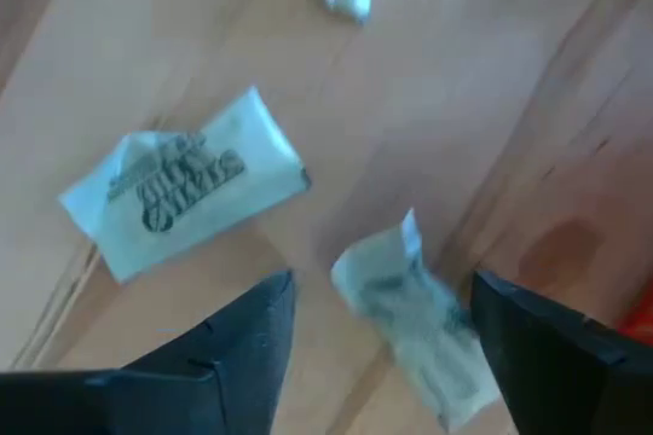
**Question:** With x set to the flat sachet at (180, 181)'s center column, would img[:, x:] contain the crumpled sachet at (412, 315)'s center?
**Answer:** Yes

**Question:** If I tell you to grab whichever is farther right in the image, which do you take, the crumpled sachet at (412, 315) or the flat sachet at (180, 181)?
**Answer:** The crumpled sachet

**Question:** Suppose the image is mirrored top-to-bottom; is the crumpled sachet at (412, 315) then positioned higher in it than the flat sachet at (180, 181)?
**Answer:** Yes

